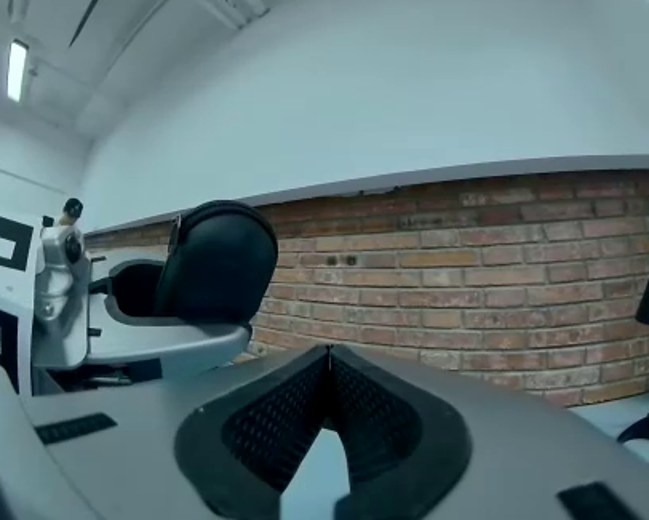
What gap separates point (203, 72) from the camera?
1259 millimetres

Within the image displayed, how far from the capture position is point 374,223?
79.8 cm

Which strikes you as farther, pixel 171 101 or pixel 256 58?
pixel 171 101

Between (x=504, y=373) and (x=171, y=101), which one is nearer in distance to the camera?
(x=504, y=373)

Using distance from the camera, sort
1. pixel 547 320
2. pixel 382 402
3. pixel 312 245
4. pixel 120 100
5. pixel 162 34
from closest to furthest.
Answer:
pixel 382 402, pixel 547 320, pixel 312 245, pixel 162 34, pixel 120 100

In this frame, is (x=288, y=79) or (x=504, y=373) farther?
(x=288, y=79)

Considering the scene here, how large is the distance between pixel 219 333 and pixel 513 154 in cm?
76.2

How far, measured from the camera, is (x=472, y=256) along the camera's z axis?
648 mm

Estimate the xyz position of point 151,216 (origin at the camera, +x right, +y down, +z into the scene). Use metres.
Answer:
(-1.028, -0.234, 1.246)

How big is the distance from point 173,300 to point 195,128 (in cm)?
142.7

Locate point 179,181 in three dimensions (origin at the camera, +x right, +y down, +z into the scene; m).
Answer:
(-0.785, -0.407, 1.154)

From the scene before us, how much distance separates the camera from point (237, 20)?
1.219m

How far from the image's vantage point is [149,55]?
1.517 m

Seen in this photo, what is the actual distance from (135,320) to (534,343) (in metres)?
0.837

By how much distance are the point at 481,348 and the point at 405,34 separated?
1144mm

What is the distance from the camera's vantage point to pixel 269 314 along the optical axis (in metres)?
0.951

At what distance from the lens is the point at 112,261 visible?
0.480ft

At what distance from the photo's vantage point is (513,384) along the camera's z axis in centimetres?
55.0

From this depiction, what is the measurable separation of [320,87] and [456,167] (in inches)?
24.40

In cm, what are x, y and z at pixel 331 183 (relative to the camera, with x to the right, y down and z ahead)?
(2.3, -24.7, 75.2)

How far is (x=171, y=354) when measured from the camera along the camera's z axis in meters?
0.113

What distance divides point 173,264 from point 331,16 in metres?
1.409

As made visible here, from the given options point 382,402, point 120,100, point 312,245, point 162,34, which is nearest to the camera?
point 382,402
